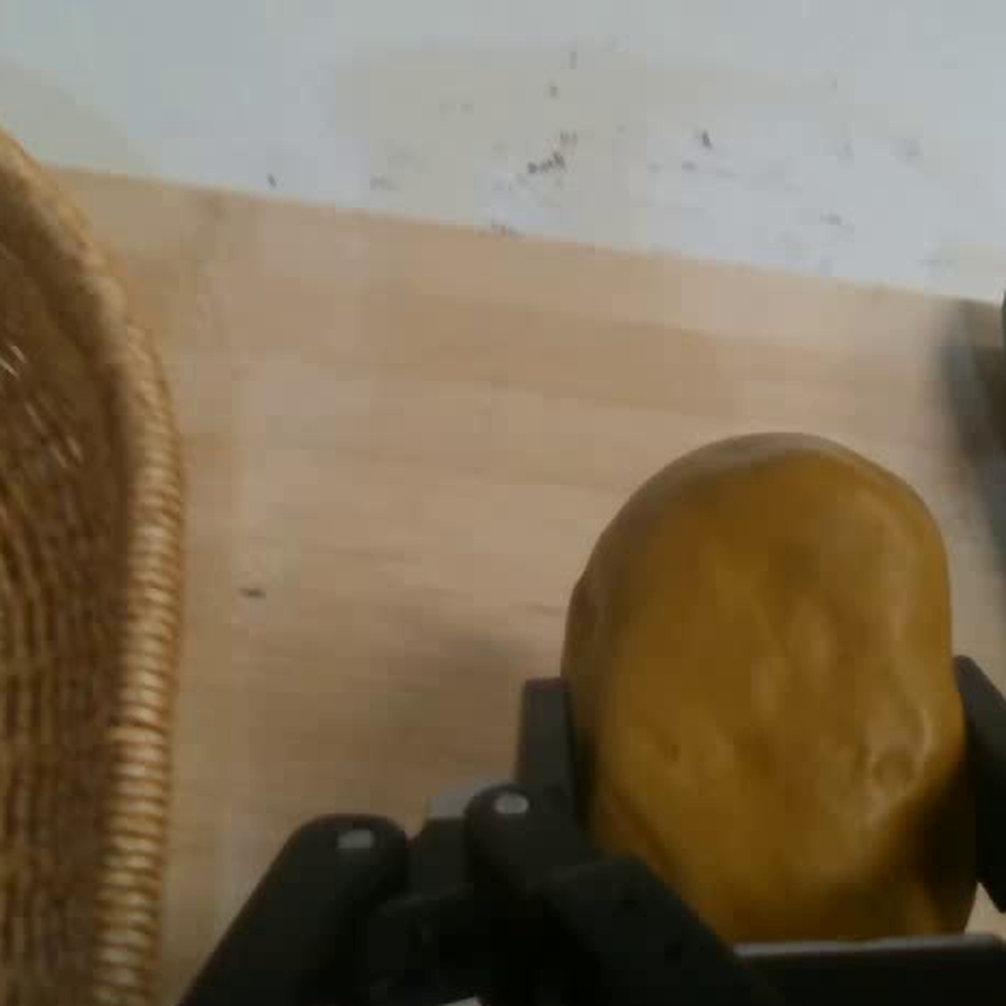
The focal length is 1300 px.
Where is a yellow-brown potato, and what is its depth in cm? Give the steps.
Location: (756, 660)
Opposite edges: (575, 707), (950, 675)
Size in pixels = sqrt((950 - 575)**2 + (707 - 675)**2) = 376 px
Physical size ~ 4.6 cm
Depth = focal length * physical size / size in pixels = 1300 * 4.6 / 376 = 15.9 cm
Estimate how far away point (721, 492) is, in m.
0.169
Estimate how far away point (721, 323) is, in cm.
34.4
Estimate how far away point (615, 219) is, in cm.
36.8
